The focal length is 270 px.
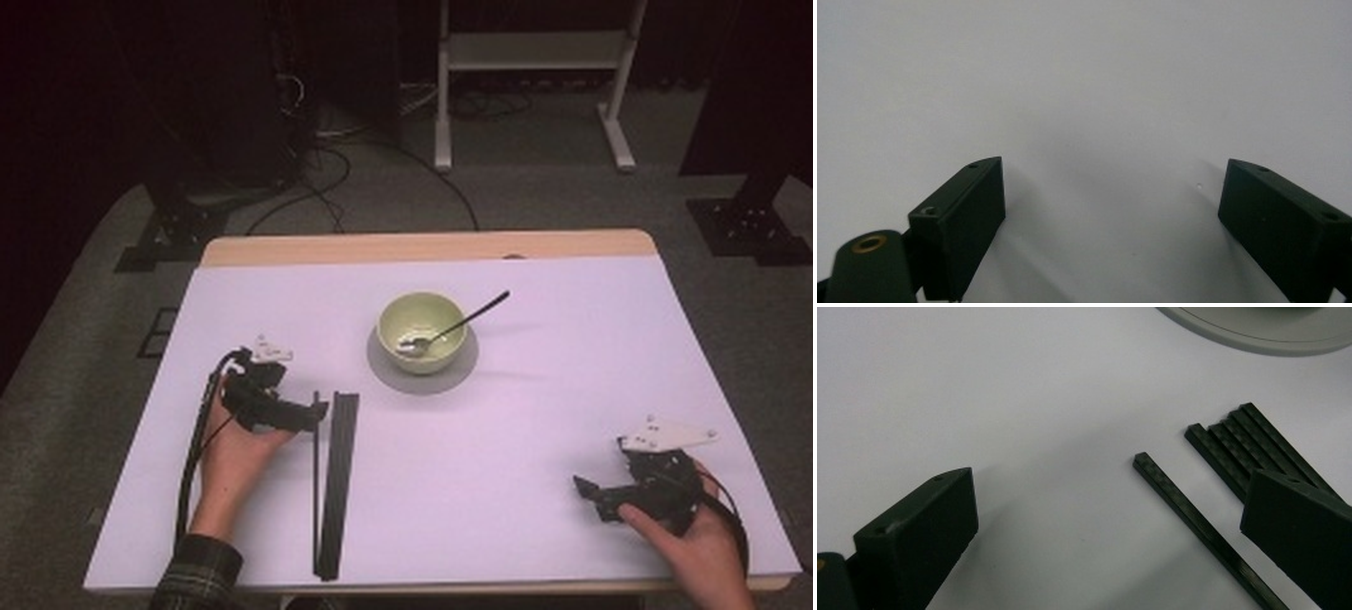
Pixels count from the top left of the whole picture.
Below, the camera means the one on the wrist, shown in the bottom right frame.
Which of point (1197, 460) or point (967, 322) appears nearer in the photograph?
point (1197, 460)

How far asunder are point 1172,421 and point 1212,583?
0.066 metres

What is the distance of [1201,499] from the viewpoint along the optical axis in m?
0.107

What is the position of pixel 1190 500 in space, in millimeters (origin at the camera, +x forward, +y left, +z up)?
(105, -41, -16)

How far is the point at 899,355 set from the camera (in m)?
0.132

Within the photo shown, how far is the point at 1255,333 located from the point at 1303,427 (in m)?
0.055

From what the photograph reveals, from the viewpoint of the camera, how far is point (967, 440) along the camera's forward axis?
0.376 feet

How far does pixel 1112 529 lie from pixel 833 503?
0.347 feet

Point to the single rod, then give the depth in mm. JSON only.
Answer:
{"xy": [1196, 518], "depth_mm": 102}

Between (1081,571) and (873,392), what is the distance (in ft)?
0.397

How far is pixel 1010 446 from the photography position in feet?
0.374

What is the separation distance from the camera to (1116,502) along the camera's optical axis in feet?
0.347

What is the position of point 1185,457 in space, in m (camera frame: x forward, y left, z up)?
(0.115, -0.043, 0.000)

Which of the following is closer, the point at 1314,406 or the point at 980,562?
the point at 980,562

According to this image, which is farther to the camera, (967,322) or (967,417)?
(967,322)

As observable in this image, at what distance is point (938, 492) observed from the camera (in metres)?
0.068

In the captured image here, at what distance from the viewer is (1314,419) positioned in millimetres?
125

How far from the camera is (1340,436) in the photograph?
0.122 meters
